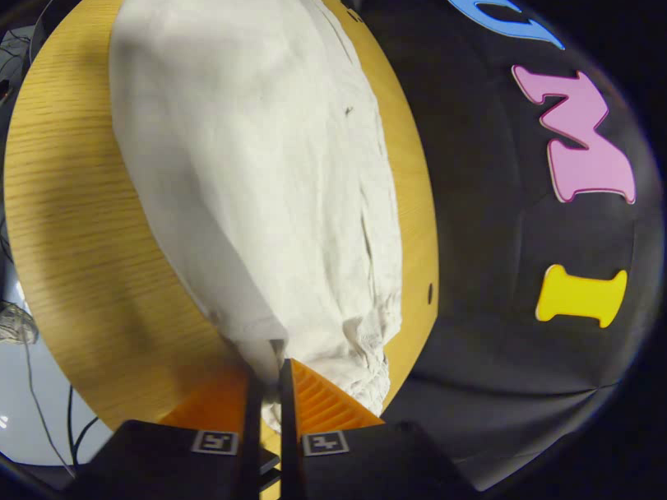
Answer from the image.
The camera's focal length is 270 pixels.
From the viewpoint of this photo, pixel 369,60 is 416 millimetres away.
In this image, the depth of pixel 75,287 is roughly 61 millimetres.
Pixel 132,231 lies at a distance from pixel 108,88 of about 84 millimetres.
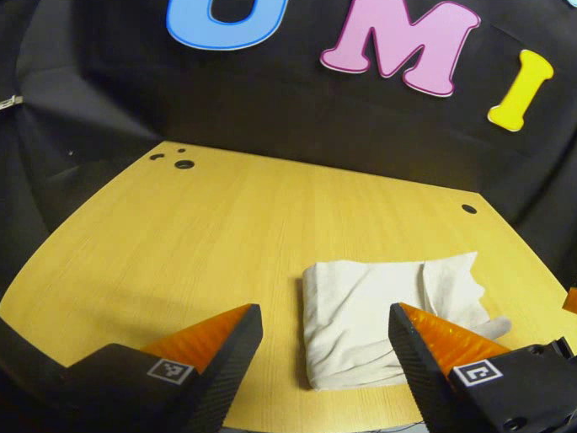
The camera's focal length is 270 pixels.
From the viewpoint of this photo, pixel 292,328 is 370 millimetres away.
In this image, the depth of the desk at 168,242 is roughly 477 millimetres.
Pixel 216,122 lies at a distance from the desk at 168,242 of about 429 millimetres.
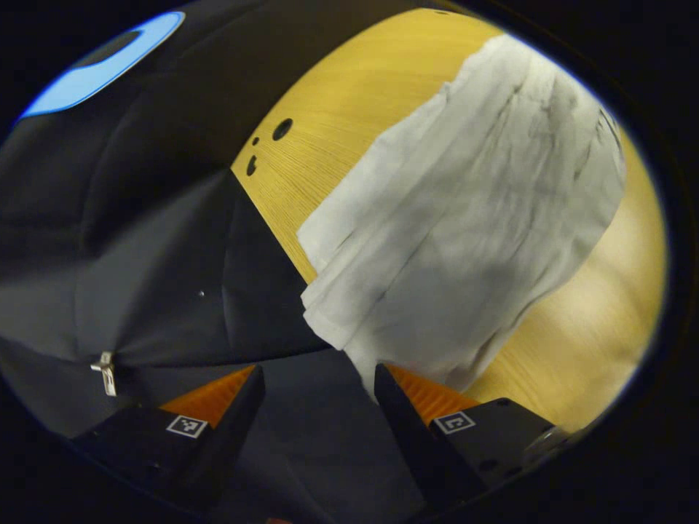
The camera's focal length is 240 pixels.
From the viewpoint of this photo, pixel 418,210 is 171 millimetres away.
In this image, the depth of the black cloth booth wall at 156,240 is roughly 378 millimetres.
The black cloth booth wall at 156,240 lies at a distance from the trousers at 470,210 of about 556 millimetres.
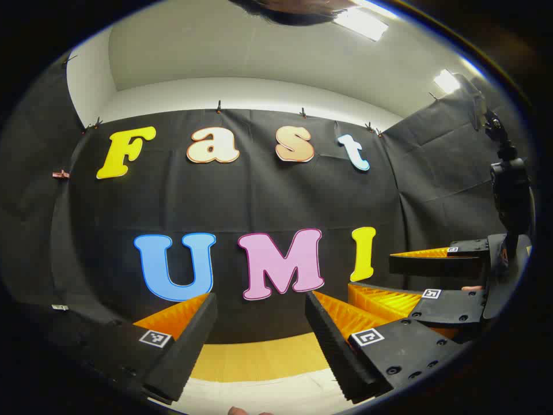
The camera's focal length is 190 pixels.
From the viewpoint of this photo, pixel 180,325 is 76 millimetres away.
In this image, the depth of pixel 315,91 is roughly 1631 millimetres.
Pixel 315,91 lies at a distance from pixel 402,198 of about 1547 millimetres.
